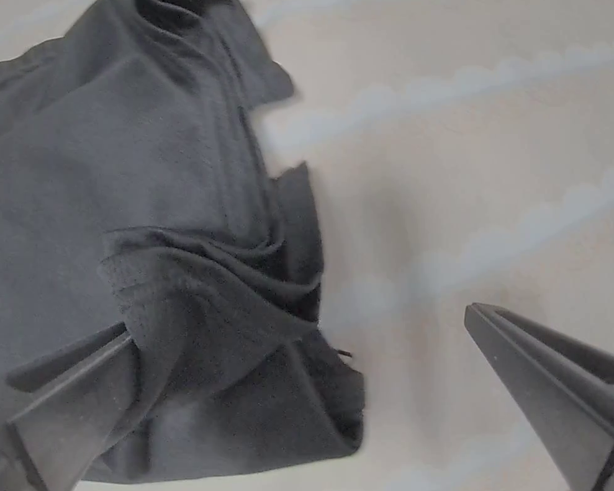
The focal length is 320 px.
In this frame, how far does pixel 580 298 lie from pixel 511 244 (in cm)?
4.2

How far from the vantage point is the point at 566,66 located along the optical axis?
0.435 feet

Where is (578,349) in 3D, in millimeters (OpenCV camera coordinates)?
(59, 27, 59)

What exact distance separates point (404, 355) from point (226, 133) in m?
0.12

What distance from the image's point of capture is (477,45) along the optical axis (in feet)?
0.44

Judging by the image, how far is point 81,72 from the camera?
121 millimetres

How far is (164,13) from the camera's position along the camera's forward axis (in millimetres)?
117

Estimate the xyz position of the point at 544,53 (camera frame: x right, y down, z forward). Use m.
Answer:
(0.137, -0.100, 0.134)

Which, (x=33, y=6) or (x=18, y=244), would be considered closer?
(x=18, y=244)

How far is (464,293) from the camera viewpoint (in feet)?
0.39

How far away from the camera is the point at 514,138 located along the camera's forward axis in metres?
0.13

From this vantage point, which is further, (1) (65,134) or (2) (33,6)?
(2) (33,6)

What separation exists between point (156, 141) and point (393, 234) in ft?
0.35

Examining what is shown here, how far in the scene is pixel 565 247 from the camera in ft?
0.39

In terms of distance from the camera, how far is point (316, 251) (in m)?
0.12

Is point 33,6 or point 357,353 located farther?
point 33,6

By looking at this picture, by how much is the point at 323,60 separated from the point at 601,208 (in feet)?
0.51

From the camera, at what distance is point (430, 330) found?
118mm

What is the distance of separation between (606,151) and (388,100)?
0.402 feet

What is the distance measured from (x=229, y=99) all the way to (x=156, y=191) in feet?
0.17

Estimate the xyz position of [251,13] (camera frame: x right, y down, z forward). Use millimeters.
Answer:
(-31, -122, 141)
